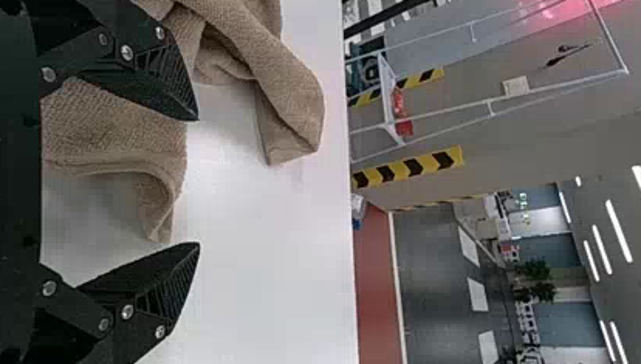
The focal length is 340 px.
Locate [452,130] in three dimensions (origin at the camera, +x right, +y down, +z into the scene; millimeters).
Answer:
(817, -316, 2064)

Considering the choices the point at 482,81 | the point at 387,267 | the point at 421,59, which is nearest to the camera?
the point at 482,81

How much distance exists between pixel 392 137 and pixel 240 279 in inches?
82.05

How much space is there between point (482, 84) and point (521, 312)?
13459mm

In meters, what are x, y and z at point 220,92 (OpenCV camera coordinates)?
(-0.090, -0.081, 0.301)

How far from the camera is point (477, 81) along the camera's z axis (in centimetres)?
209.3

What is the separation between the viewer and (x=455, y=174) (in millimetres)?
2206

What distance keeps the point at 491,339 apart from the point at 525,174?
6005mm

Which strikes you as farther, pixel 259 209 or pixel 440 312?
pixel 440 312

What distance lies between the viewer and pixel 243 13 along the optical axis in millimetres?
232

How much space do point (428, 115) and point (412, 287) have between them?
199.4cm

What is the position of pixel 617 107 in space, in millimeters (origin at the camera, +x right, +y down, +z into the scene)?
(1469, -368, 1640)

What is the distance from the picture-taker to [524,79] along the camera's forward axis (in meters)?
1.928

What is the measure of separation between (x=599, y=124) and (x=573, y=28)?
2.047 feet

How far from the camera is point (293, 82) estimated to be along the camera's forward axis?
0.297 m

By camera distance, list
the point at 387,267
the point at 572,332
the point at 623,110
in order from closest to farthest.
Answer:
1. the point at 623,110
2. the point at 387,267
3. the point at 572,332

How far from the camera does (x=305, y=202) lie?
395 mm

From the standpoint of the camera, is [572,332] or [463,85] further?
[572,332]

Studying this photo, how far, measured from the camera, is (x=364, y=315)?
2230 mm

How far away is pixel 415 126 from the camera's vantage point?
7.251 feet

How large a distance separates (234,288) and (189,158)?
10.8 cm

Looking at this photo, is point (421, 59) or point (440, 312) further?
point (440, 312)

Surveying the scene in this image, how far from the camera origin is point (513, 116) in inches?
74.66
